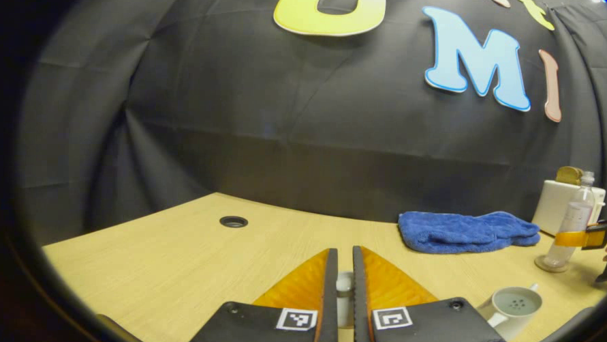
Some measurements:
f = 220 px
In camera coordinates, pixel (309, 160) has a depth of 20 inches.
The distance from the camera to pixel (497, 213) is 16 inches.
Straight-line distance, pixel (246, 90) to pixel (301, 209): 14 inches.
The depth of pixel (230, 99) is 20 inches.
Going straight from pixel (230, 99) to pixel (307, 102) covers 8 inches.
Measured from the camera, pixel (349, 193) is 20 inches away.
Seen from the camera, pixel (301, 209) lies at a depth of 21 inches.
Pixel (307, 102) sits 19 inches from the camera.
